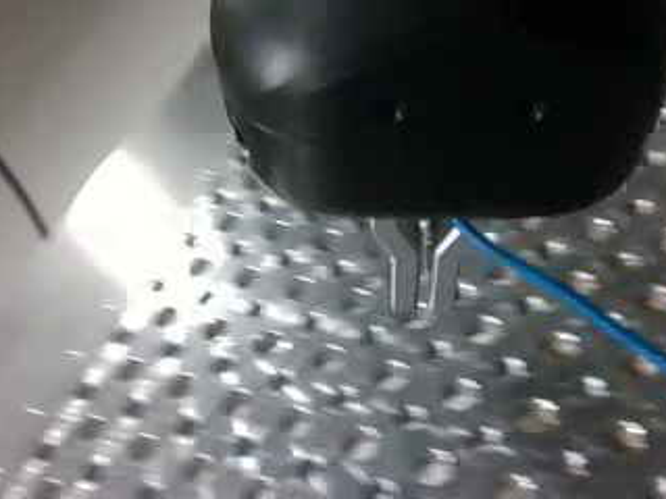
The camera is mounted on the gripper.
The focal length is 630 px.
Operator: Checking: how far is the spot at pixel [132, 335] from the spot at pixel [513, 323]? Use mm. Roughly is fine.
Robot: About 122 millimeters
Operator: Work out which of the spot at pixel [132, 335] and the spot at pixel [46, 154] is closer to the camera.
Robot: The spot at pixel [132, 335]
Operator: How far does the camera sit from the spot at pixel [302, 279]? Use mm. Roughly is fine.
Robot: About 205 millimeters
